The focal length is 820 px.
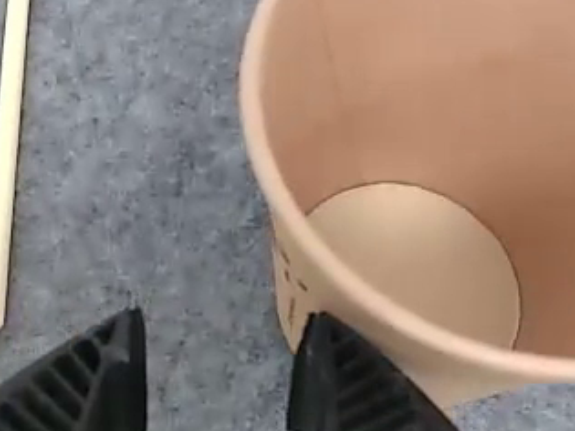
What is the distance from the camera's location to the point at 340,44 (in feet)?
0.467

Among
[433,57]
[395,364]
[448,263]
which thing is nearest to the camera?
[395,364]

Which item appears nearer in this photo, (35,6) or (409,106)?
(409,106)

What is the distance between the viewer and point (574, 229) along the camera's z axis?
15.6 cm

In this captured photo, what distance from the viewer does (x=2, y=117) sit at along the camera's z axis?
0.199 meters

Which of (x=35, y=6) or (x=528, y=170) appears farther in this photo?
(x=35, y=6)

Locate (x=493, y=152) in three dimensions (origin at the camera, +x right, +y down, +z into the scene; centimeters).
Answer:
(4.1, -1.3, 17.0)

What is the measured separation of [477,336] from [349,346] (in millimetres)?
65

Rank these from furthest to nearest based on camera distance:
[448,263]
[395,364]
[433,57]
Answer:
[448,263] → [433,57] → [395,364]

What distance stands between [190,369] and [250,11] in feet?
0.317

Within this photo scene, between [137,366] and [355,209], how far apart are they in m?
0.080

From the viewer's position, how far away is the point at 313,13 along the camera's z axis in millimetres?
129

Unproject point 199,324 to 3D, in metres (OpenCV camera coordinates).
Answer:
(-0.020, 0.025, 0.185)

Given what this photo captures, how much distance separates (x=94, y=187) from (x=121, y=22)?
0.158ft

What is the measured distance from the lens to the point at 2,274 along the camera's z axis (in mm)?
184

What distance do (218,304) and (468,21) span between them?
0.083 metres

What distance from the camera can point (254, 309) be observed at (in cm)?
18.7

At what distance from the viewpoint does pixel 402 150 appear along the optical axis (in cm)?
18.1

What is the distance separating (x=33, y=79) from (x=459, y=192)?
4.31 inches

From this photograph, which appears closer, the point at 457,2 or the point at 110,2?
the point at 457,2

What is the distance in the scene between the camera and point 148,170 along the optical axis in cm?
19.9

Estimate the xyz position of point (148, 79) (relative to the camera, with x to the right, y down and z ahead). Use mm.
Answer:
(-36, -35, 209)

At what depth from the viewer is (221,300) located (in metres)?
0.188
